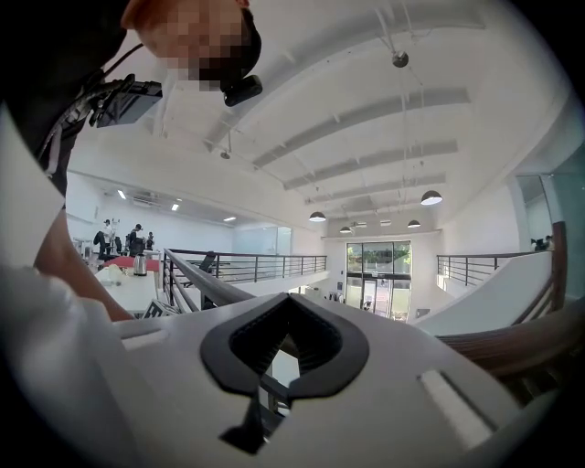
> Report the depth value at the surface at column 280, row 101. (in m)
~1.87 meters.
> Quick sanity check: the surface at column 336, row 145 more than 5.9 meters out from the camera?
No.
> depth of the surface at column 384, row 248
(in m)
~5.80 meters.
